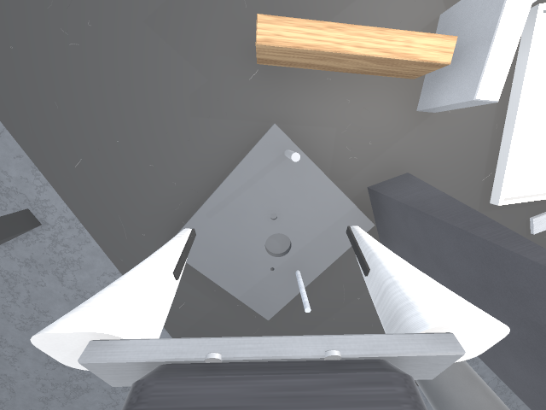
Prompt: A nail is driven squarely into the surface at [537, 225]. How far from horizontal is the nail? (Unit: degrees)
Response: 89

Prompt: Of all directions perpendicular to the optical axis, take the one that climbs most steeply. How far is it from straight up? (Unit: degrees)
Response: 73

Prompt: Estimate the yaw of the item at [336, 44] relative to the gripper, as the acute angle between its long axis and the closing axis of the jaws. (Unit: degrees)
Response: 5

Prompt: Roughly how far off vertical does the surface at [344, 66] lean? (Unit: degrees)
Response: 0

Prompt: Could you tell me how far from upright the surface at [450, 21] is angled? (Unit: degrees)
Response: 0

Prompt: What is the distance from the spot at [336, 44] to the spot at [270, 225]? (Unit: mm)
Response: 173

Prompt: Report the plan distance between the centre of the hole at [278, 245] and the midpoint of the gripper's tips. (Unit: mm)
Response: 68

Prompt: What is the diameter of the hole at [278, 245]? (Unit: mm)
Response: 30

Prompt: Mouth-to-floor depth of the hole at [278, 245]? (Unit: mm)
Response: 8

